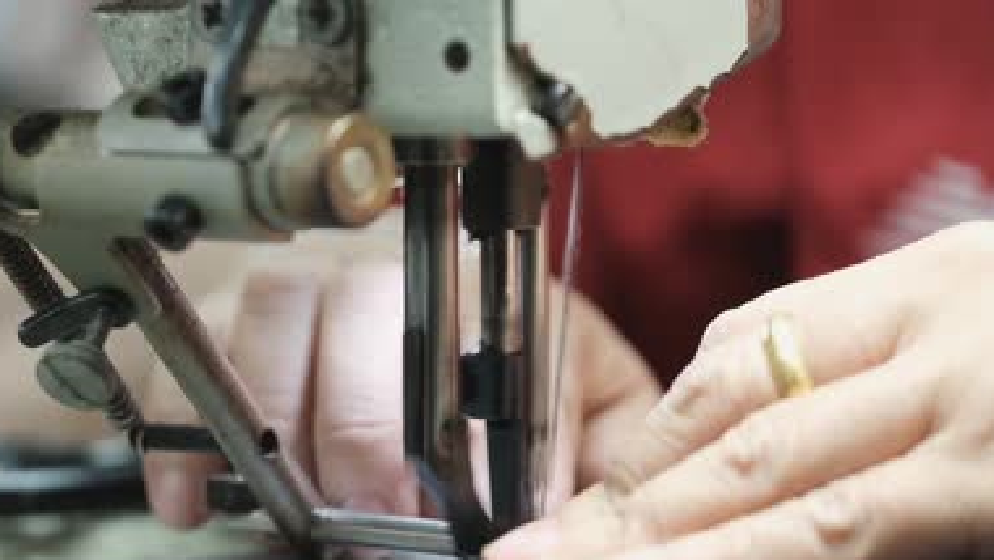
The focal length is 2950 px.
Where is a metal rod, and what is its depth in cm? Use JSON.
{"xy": [438, 336], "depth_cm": 45.7}
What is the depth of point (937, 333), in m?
0.435
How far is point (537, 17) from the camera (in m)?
0.424
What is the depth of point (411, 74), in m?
0.431
